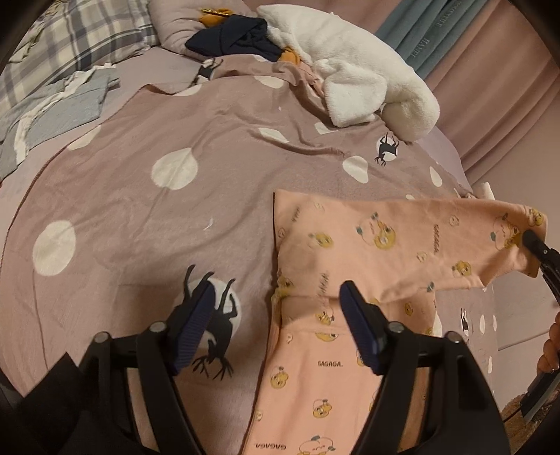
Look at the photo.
which farther point (107,193) or point (411,103) = point (411,103)
point (411,103) distance from point (211,85) (millimeters) = 463
point (254,335) depth from viewpoint (millimeters) = 190
